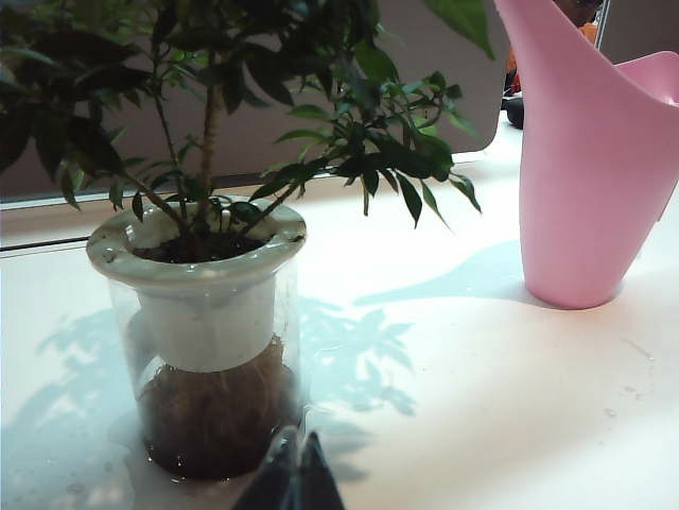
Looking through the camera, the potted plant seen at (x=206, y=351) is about 24.7 centimetres away.
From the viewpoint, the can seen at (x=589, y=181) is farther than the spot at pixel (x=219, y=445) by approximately 10.3 centimetres.
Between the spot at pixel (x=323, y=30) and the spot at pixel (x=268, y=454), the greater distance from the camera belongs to the spot at pixel (x=268, y=454).
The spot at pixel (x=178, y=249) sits 25.4 centimetres from the camera.
